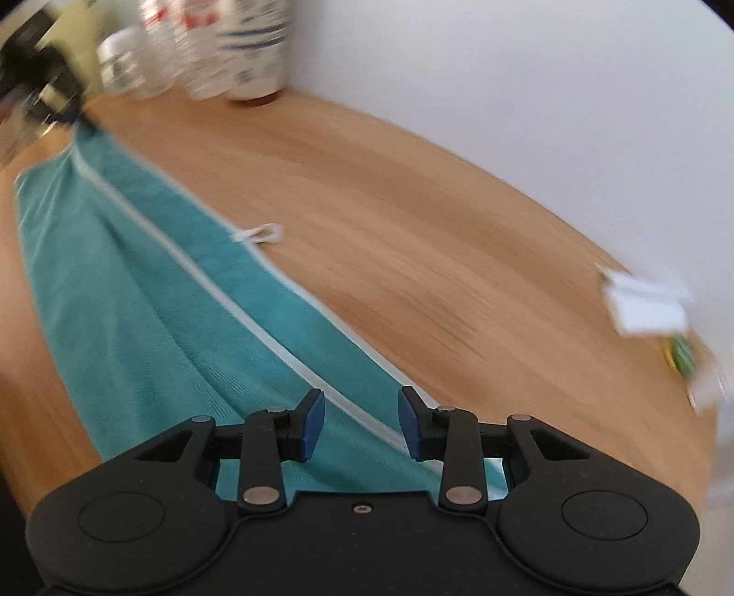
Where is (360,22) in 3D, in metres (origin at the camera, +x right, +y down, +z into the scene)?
(-0.004, -0.271, 0.258)

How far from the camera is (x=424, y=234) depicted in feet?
0.83

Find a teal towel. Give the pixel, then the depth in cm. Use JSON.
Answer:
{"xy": [137, 294], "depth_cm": 18.8}

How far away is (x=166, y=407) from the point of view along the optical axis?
15.6cm

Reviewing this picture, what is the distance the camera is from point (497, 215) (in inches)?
10.86

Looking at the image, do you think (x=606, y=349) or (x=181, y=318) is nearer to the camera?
(x=181, y=318)

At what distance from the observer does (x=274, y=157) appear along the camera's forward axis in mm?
286

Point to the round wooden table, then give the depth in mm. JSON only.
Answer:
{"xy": [413, 220], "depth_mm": 259}

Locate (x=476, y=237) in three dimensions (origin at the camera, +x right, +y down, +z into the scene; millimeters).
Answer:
(86, -48, 259)

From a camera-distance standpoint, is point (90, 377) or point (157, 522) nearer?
point (157, 522)

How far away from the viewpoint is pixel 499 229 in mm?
268

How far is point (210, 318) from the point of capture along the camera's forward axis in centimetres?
18.6

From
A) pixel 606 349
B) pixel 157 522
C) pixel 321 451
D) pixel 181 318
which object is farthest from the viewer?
pixel 606 349

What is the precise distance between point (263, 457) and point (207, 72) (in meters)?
0.43

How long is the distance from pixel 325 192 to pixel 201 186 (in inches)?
4.25

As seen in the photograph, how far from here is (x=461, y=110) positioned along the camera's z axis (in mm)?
279

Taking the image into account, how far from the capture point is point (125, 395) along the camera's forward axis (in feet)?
0.51

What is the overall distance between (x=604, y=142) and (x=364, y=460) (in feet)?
0.97

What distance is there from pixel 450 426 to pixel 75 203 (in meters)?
0.36
